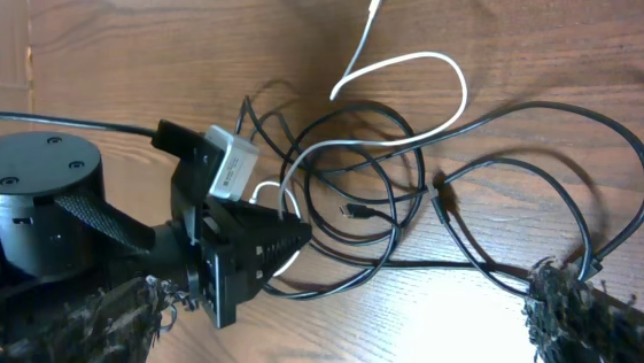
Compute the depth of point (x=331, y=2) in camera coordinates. 35.7 centimeters
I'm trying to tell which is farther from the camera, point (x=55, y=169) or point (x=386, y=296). point (x=386, y=296)
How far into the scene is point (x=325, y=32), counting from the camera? 36.4 centimeters
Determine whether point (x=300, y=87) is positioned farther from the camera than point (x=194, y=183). yes
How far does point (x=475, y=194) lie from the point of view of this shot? 29.4 centimeters
